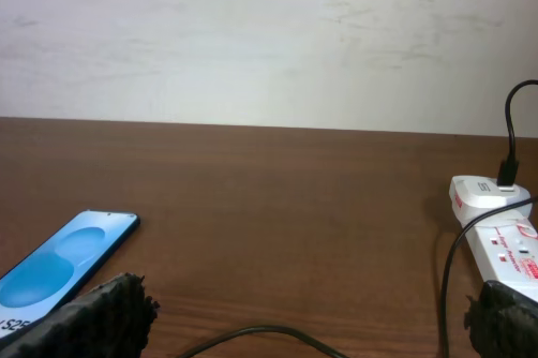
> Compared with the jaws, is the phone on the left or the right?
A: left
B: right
A
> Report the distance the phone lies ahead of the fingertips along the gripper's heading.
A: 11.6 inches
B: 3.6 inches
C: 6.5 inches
C
